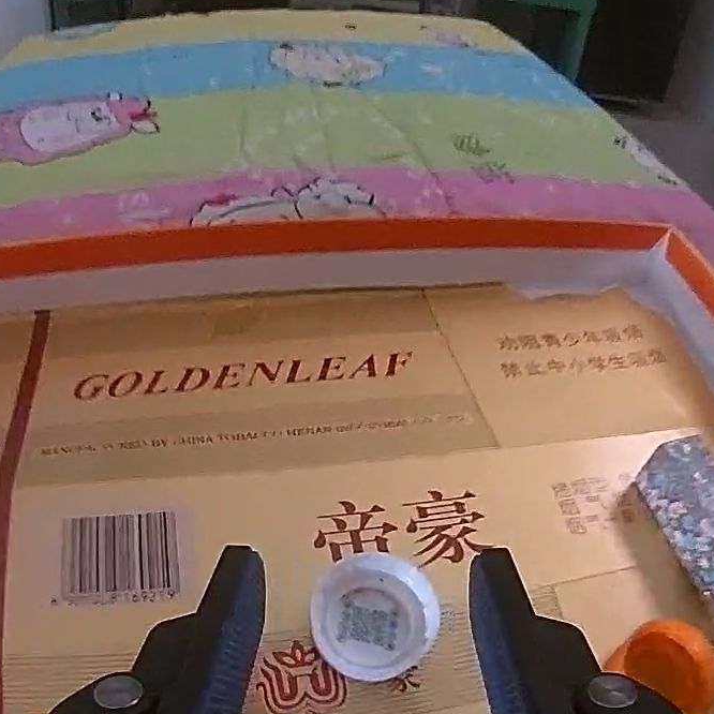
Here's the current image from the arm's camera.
**Question:** Were the wrist camera rolled upside down about its lens axis, would the orange cap at 666,653 show up to the left or right of the white bottle cap at 374,605?
**Answer:** left

**Question:** If a line-scan sensor read this frame column by column starting from the left edge, which would it capture first, the white bottle cap at 374,605 or the orange cap at 666,653?
**Answer:** the white bottle cap

